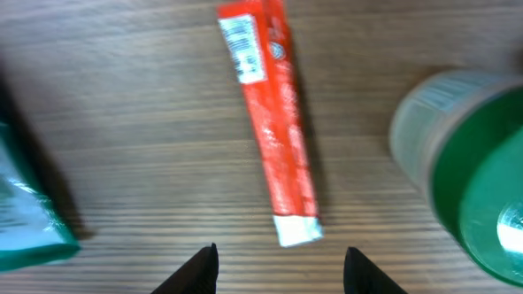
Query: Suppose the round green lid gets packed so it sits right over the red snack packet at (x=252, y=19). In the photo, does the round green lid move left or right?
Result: Left.
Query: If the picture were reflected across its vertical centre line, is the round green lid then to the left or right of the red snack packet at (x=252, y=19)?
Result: Left.
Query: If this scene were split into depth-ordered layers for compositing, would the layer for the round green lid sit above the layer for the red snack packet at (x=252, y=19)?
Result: Yes.
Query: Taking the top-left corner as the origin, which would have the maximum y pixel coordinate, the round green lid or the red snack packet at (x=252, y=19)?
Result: The round green lid.
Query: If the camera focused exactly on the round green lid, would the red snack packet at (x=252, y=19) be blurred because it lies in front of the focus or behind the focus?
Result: Behind the focus.
